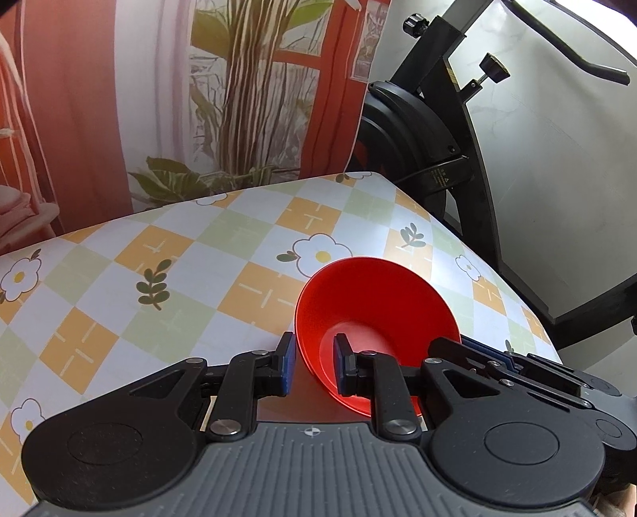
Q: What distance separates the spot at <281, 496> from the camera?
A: 40 millimetres
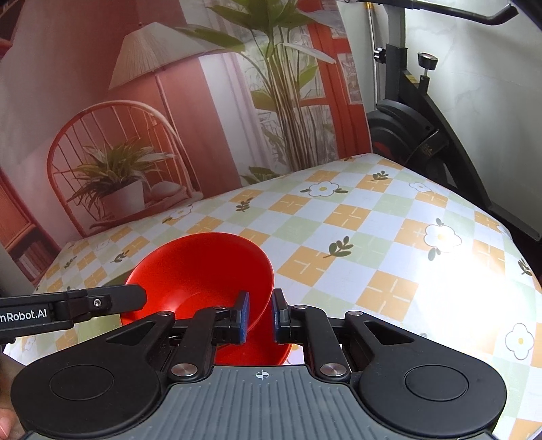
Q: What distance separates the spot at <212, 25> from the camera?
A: 429 millimetres
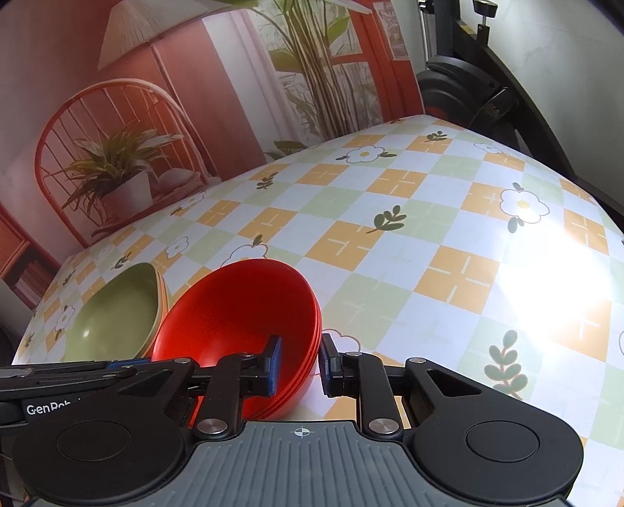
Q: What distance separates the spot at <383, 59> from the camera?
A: 482 millimetres
